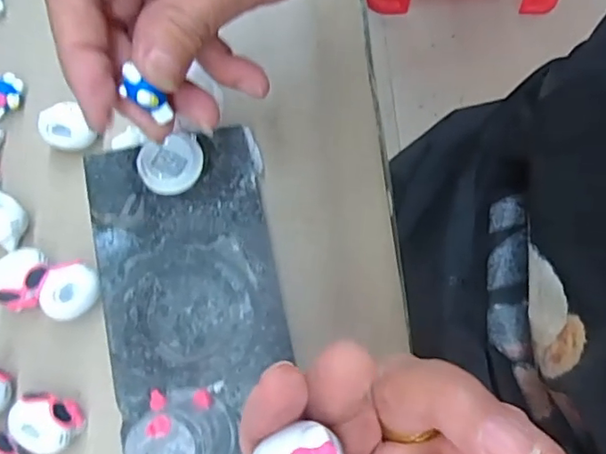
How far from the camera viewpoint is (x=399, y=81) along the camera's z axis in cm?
106.1

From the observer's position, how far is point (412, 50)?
1.084m

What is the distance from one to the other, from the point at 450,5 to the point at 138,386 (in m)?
1.108

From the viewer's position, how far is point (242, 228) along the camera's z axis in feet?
0.790

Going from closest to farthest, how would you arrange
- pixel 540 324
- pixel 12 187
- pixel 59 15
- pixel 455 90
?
pixel 59 15 < pixel 540 324 < pixel 12 187 < pixel 455 90

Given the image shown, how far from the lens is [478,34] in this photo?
1.122 meters

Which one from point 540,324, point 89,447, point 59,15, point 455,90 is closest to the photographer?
point 59,15

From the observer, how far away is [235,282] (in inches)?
9.25

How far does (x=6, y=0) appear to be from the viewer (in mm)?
301

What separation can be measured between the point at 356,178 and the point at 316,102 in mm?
47

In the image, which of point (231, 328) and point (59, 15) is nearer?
point (59, 15)

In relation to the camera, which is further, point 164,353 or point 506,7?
point 506,7

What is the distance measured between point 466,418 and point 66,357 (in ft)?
0.604

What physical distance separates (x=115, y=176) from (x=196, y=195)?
38 mm

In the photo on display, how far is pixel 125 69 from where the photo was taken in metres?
0.190

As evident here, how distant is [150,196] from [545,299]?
170 millimetres

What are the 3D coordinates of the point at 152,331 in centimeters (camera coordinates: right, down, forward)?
(-6.3, 4.4, 22.9)

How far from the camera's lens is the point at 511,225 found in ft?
0.877

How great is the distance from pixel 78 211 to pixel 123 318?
72 mm

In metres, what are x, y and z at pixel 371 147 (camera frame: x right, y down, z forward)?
(0.035, -0.041, 0.283)

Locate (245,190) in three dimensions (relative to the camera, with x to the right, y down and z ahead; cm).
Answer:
(-2.6, -1.6, 24.6)

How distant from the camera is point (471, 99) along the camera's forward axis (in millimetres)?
1060

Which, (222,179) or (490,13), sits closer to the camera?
(222,179)
